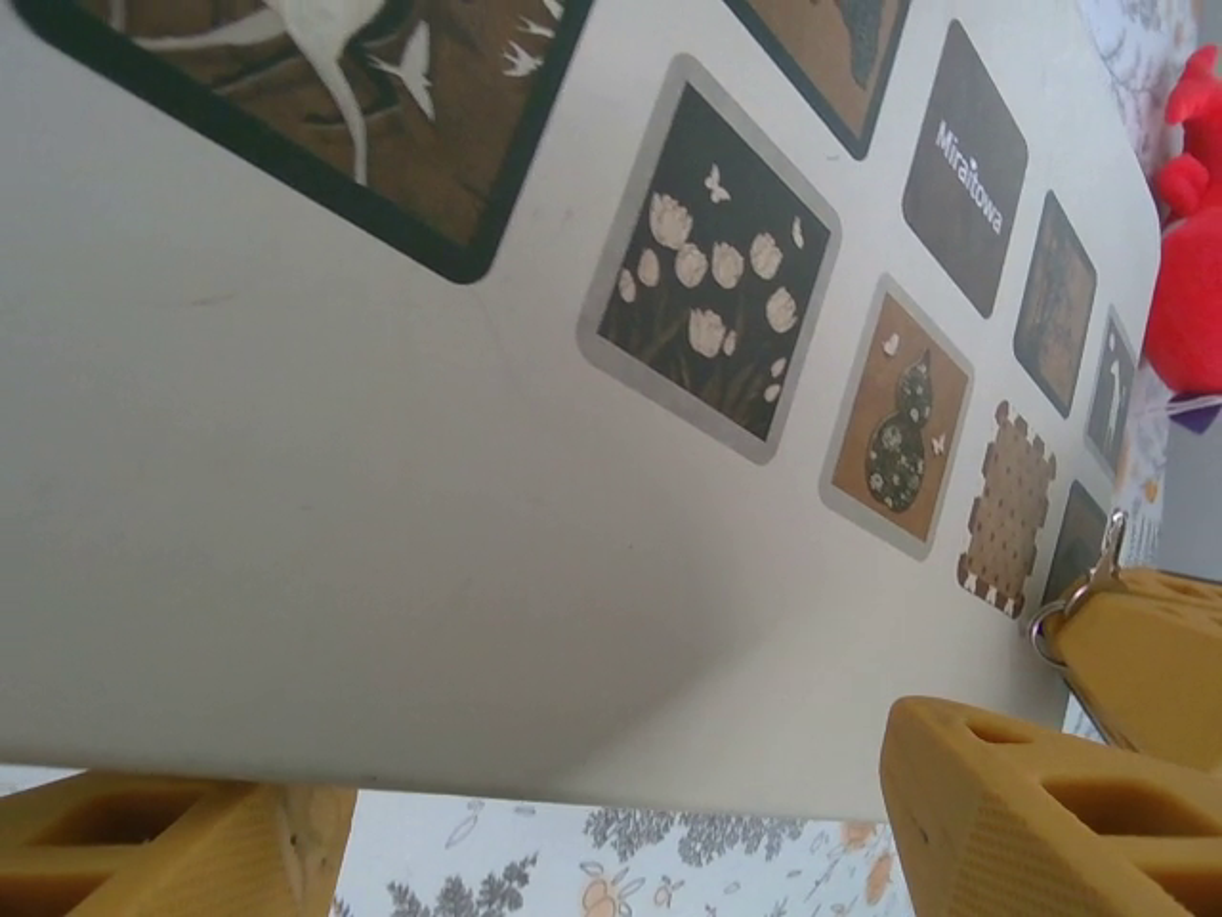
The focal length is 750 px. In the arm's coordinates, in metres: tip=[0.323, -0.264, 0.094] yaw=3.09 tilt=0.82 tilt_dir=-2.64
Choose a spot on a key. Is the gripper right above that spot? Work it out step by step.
Key: at (1102, 566)
Spot straight below the gripper: (617, 738)
Offset right in the picture ≈ 0.136 m
Offset up in the picture ≈ 0.005 m
Picture right, in the arm's axes = (cos(yaw), sin(yaw)) = (cos(3.09), sin(3.09)) = (-0.999, 0.052)
Picture up, in the arm's axes = (-sin(yaw), cos(yaw)) = (-0.052, -0.999)
Move = offset right * picture right + offset up * picture up = 0.136 * (-0.999, 0.052) + 0.005 * (-0.052, -0.999) = (-0.136, 0.002) m
Goal = tip + move = (0.323, -0.264) + (-0.136, 0.002) = (0.187, -0.262) m
Distance to move = sqrt((-0.136)^2 + 0.002^2) = 0.136 m
Lined up (within 0.02 m)? 0.136 >= 0.02, so no
